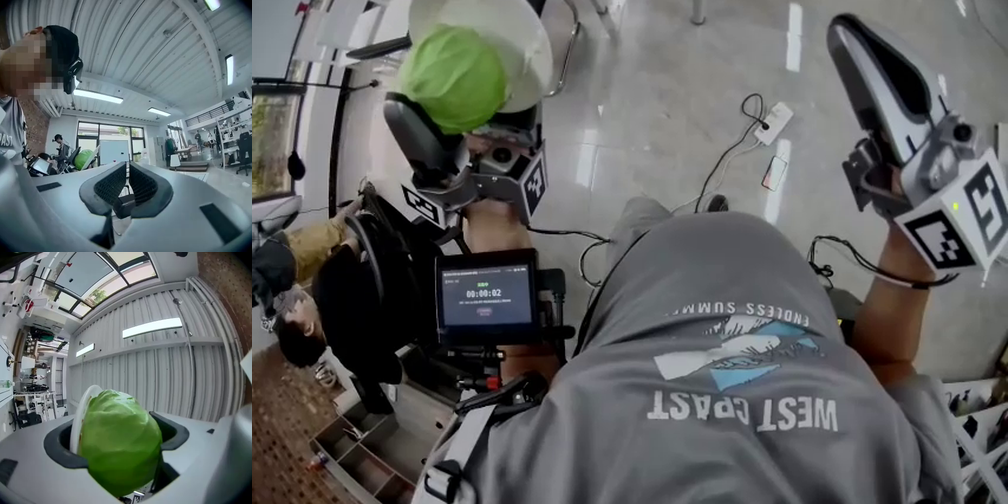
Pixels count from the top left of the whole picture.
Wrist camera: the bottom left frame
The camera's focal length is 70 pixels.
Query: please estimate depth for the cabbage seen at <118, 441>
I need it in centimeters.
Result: roughly 6.4 centimeters
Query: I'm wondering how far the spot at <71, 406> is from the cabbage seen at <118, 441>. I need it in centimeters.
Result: roughly 472.4 centimeters
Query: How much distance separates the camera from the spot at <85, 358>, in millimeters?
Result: roughly 2629 millimeters
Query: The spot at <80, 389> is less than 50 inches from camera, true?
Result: no
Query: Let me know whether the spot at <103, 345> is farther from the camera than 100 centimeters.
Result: yes
